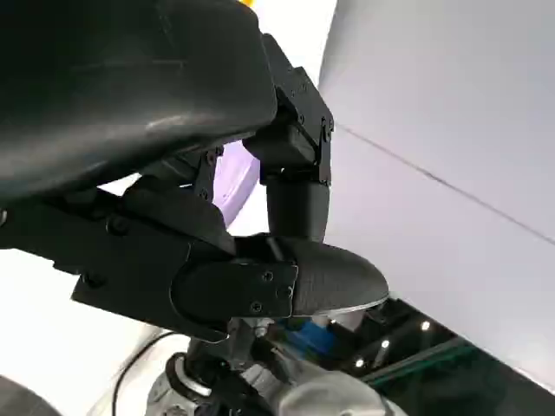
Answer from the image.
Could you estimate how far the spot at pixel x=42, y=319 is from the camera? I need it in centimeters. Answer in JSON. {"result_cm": 24.7}
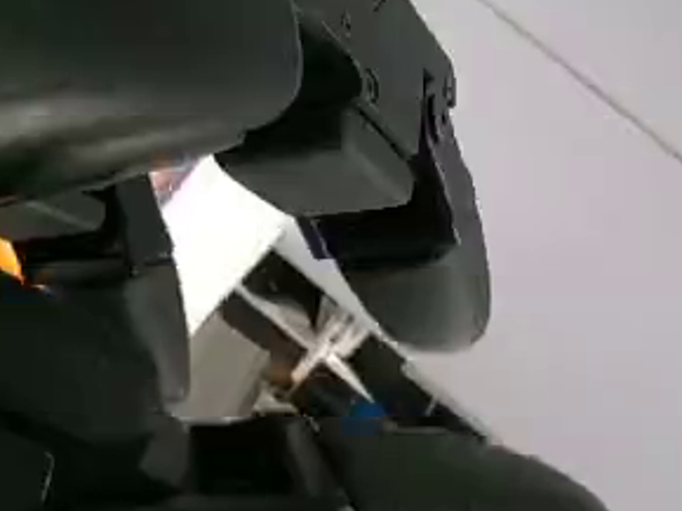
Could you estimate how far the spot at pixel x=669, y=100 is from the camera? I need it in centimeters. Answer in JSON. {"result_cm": 57.7}
